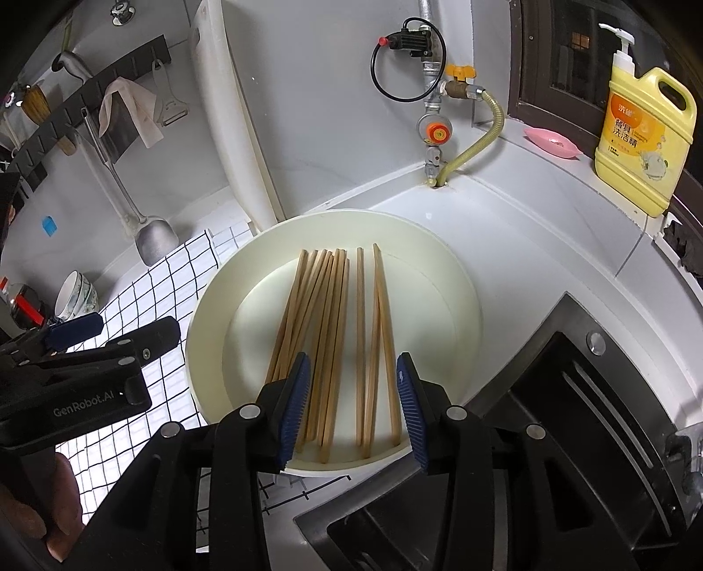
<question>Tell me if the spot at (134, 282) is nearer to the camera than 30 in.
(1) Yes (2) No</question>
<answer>1</answer>
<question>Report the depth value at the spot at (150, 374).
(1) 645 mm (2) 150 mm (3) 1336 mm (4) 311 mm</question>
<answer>4</answer>
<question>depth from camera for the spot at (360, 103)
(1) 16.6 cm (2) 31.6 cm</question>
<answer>2</answer>
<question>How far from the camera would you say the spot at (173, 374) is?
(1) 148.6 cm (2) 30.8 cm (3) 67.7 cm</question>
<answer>2</answer>
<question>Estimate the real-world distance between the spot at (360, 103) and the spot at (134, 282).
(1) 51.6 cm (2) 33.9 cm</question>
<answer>1</answer>
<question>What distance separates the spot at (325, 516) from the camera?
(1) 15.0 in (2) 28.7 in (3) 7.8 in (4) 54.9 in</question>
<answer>3</answer>
